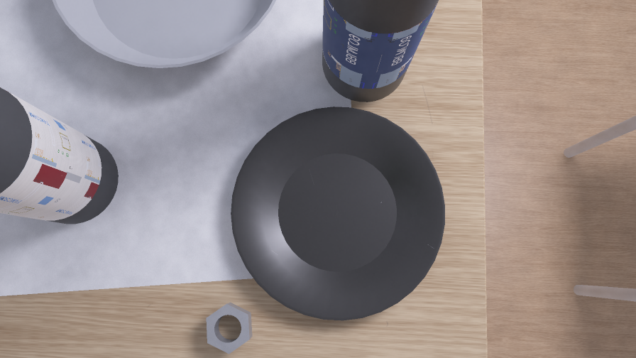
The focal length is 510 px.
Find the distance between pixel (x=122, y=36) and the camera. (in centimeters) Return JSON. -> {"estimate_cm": 52.7}
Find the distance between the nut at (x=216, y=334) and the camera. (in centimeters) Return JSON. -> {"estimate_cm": 46.4}
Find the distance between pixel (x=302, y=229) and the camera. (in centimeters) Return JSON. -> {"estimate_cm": 49.3}
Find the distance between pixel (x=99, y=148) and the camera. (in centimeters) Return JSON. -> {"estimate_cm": 47.8}
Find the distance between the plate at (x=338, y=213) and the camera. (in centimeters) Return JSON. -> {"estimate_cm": 49.6}
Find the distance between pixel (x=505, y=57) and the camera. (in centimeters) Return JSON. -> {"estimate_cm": 148.3}
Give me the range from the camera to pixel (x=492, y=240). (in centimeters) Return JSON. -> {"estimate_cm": 139.3}
